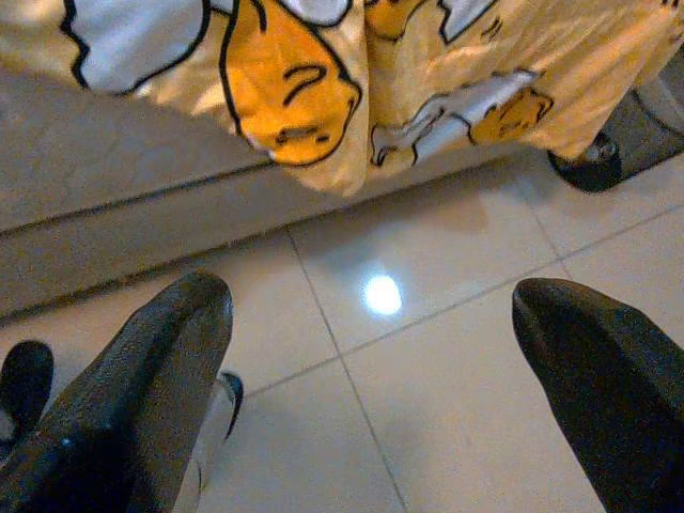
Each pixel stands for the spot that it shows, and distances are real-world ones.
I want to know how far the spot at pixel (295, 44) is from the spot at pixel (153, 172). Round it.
approx. 9 inches
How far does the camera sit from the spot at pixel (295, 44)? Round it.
approx. 13 inches
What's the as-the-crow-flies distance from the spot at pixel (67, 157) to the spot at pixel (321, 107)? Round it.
approx. 10 inches
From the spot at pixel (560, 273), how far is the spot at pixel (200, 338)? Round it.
approx. 36 inches
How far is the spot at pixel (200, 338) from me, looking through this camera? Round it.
approx. 3 inches
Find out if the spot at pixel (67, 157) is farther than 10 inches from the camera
yes
